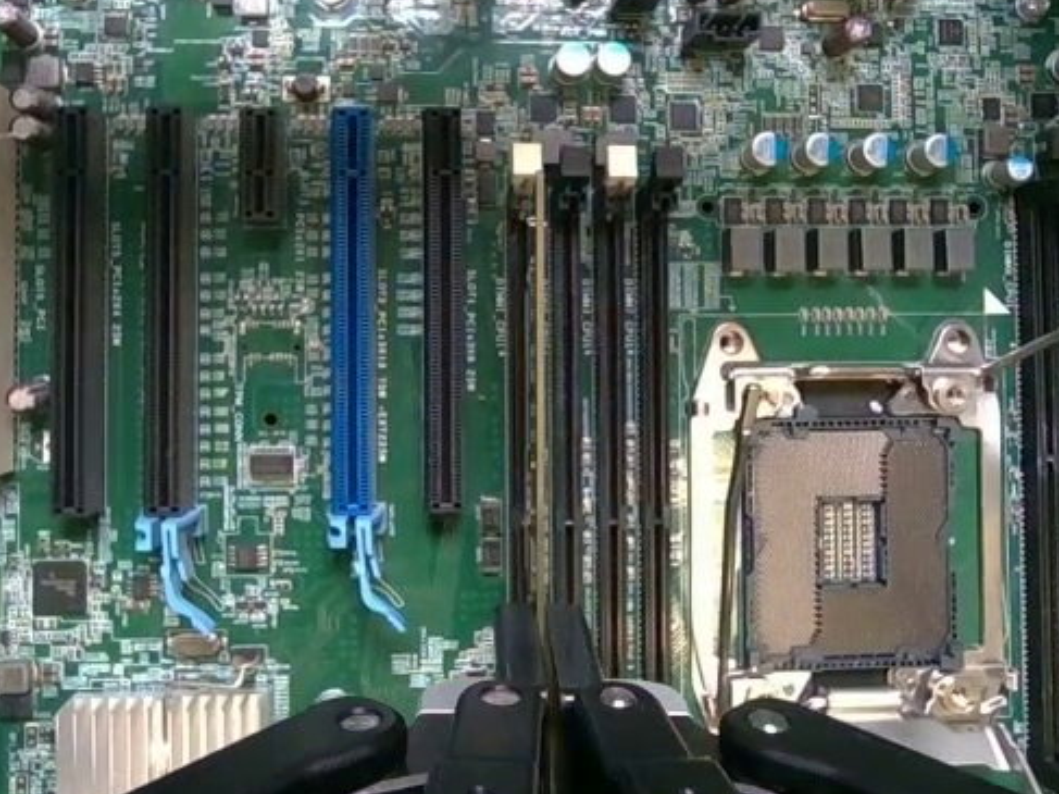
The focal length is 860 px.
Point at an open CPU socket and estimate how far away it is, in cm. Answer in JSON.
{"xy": [860, 527], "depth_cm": 20.2}
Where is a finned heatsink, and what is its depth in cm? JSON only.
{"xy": [155, 734], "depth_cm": 18.8}
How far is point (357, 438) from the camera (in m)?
0.190
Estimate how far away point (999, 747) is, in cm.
19.1
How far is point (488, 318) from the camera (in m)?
0.201
